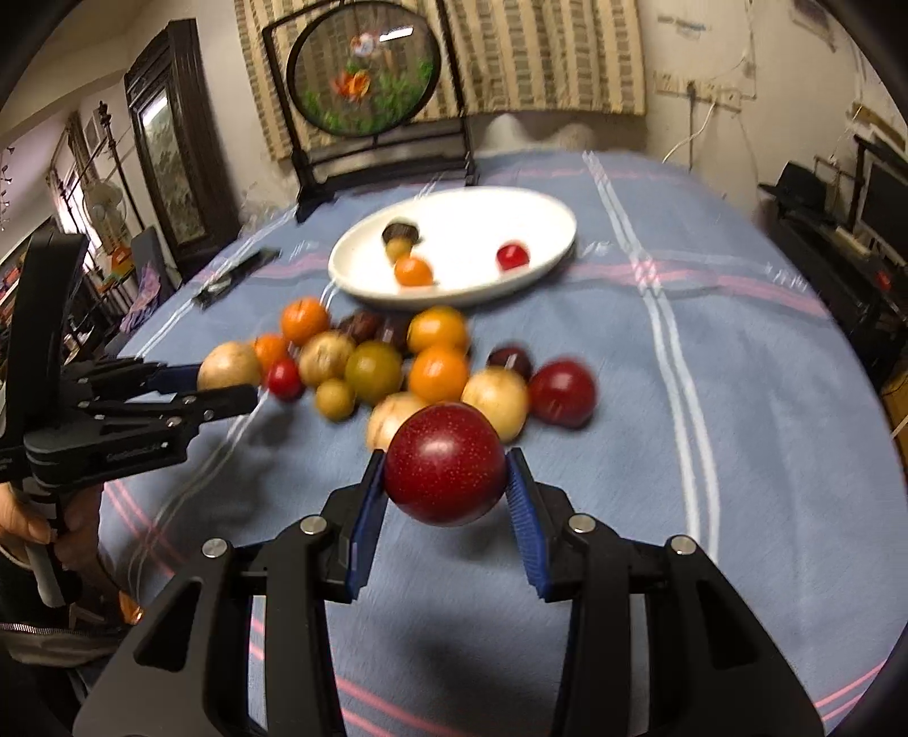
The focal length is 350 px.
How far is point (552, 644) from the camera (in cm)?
10.4
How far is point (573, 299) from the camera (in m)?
0.261
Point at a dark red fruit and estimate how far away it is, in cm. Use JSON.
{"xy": [445, 461], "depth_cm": 9.4}
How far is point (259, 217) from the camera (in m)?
1.413
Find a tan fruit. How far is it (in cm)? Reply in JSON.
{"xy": [228, 364], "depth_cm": 17.7}
